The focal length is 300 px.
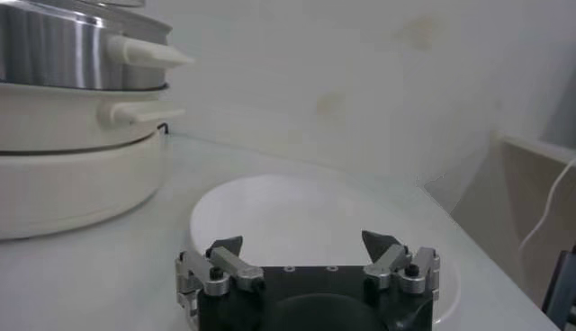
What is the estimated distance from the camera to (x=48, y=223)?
285mm

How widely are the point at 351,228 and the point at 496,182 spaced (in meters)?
0.469

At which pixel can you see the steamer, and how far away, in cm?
(73, 190), 28.9 cm

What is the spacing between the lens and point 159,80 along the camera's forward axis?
1.176 feet

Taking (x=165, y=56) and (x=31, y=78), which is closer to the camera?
(x=31, y=78)

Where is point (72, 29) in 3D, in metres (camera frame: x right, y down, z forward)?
(-0.183, -0.119, 0.246)

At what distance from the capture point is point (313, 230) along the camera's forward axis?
40.0cm

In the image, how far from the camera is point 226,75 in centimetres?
65.7

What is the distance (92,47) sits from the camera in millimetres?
260

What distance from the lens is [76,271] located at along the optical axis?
26.5cm

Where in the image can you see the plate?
(306,216)

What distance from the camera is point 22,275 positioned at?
0.817 feet

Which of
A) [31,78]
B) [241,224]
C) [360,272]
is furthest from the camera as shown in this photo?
[241,224]

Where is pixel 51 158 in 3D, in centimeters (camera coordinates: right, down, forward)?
(-21.8, -1.1, 26.8)

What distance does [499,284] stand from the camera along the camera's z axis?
0.366m

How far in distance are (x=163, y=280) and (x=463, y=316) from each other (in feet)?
0.982

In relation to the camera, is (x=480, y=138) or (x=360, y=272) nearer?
(x=360, y=272)

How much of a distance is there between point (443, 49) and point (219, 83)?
0.482 meters

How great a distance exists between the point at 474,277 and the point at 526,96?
469 mm
